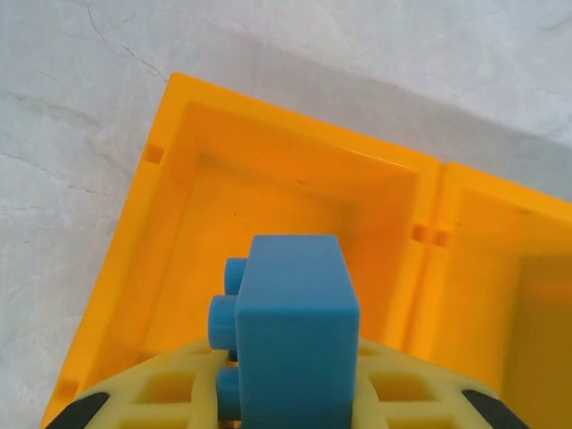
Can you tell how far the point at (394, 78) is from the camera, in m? 0.247 m
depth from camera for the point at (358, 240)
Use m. 0.203 m
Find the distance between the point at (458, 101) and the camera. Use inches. 10.0 in
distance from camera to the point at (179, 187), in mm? 174 mm
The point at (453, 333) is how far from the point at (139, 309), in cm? 18.6 cm
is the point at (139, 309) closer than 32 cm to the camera yep
